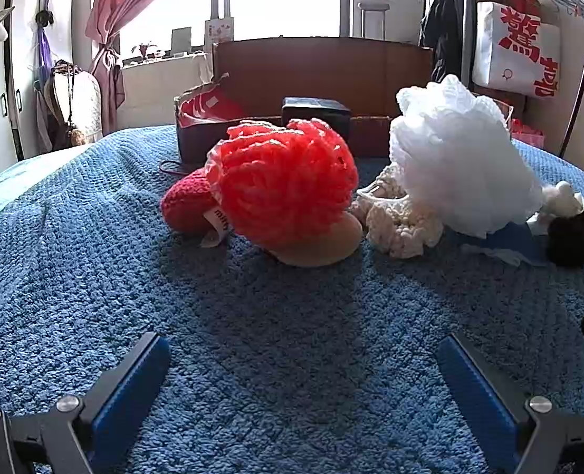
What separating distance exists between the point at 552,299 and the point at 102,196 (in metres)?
0.325

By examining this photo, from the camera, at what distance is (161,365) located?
9.6 centimetres

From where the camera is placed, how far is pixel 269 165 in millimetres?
125

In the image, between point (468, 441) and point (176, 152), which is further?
point (176, 152)

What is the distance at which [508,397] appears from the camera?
2.42 inches

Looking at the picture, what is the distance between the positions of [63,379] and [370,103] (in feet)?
1.840

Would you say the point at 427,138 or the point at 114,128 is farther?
the point at 114,128

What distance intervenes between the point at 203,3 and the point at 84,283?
2207mm

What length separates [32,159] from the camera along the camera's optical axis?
0.466 metres

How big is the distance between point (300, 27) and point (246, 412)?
85.43 inches

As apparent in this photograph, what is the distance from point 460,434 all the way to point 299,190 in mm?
104

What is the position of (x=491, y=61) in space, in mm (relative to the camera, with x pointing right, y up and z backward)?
(666, 599, -819)

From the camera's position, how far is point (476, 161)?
129 millimetres

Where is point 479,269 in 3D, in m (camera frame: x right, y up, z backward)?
(0.097, -0.017, -0.147)

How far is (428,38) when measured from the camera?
3.248 feet

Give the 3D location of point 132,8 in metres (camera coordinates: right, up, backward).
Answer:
(-1.053, 1.489, -1.522)

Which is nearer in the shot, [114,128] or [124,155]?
[124,155]

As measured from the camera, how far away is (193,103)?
328 mm

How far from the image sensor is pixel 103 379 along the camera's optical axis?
73mm

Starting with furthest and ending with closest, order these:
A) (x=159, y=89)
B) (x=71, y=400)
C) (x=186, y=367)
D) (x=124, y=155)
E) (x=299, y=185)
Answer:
(x=159, y=89), (x=124, y=155), (x=299, y=185), (x=186, y=367), (x=71, y=400)

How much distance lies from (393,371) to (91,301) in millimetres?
132

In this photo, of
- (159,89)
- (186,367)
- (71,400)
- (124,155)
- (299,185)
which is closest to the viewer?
(71,400)

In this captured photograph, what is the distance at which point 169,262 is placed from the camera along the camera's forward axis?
15.8cm
